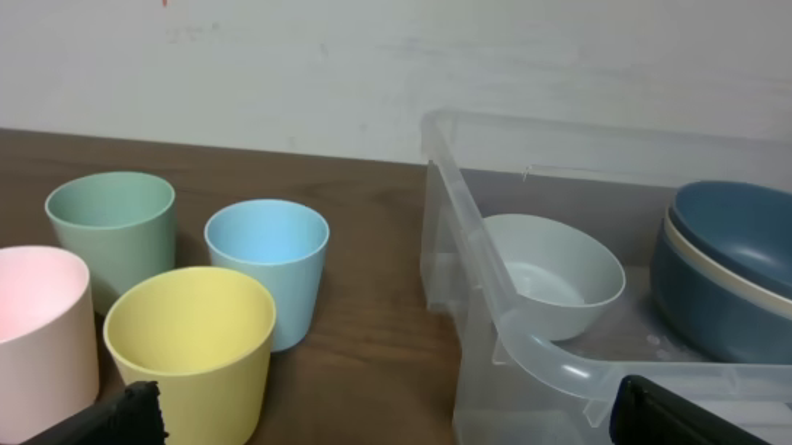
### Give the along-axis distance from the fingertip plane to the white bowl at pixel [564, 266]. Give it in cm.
approx. 26.4 centimeters

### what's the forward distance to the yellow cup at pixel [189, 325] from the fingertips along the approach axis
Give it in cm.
approx. 14.7 centimeters

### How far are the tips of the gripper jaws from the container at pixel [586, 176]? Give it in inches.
approx. 14.4 inches

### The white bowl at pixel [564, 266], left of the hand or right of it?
right

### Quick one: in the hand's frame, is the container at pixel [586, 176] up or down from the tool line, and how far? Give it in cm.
down: 5.9 centimeters

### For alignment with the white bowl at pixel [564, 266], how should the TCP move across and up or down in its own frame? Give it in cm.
right: 15.2 centimeters, down: 11.9 centimeters

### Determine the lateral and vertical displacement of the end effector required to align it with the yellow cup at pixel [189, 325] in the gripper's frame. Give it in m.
left: 0.107 meters, down: 0.091 meters

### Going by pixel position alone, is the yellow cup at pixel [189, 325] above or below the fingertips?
above

